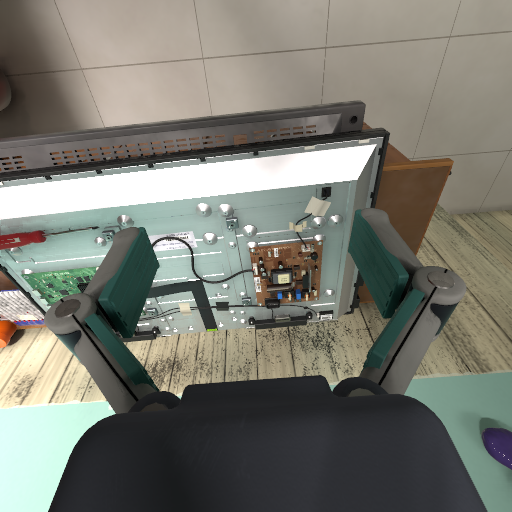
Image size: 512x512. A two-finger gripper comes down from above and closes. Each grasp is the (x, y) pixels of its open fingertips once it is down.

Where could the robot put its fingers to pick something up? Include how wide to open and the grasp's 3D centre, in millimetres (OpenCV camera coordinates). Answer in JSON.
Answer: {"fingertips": [[287, 224], [308, 226]], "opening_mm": 38, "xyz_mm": [74, -54, 488]}

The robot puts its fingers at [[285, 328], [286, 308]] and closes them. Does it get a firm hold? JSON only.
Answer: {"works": true}

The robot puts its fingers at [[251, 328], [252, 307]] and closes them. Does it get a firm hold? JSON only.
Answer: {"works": false, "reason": "slips"}

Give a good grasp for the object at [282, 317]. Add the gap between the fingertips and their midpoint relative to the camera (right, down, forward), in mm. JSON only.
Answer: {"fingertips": [[276, 328], [281, 307]], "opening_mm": 80, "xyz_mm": [54, 148, 658]}

